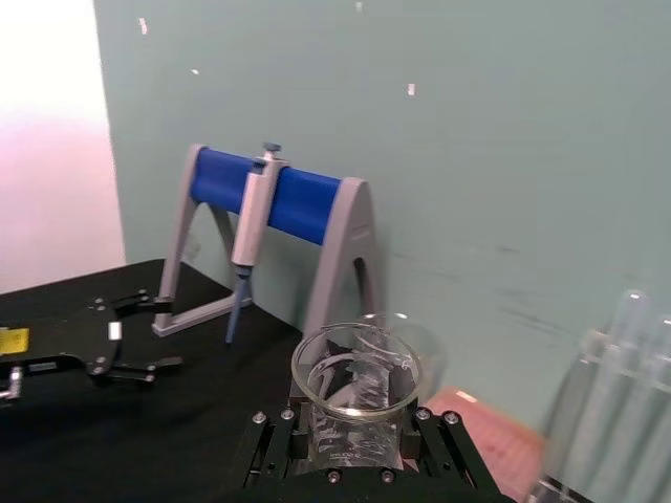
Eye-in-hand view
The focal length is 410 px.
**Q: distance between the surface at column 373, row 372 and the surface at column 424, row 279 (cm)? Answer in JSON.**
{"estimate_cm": 32.0}

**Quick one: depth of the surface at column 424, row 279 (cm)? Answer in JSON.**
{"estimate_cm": 47.3}

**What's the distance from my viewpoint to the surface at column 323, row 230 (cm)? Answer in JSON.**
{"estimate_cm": 41.7}

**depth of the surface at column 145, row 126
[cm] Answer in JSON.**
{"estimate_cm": 85.8}

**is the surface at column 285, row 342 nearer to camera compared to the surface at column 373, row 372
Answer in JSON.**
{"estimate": false}

